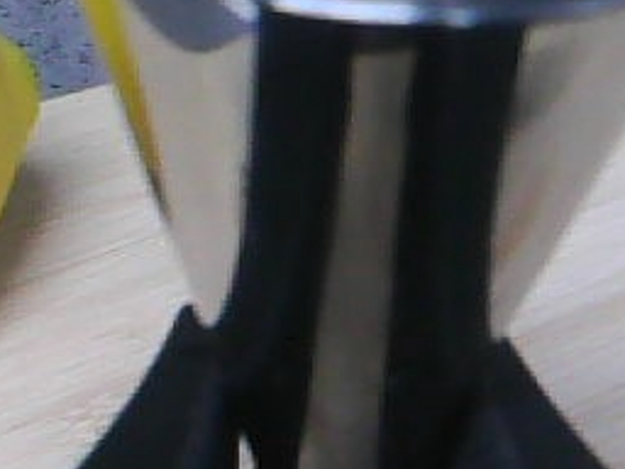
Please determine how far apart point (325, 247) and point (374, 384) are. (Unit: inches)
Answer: 0.6
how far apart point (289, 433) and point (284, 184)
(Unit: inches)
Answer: 1.0
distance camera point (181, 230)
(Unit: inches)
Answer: 3.3
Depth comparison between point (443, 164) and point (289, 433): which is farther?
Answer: point (289, 433)
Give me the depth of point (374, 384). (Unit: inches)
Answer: 3.4
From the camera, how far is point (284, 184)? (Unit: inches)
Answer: 2.8
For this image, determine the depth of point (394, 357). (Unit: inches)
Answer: 3.3
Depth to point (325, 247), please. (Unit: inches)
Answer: 2.9
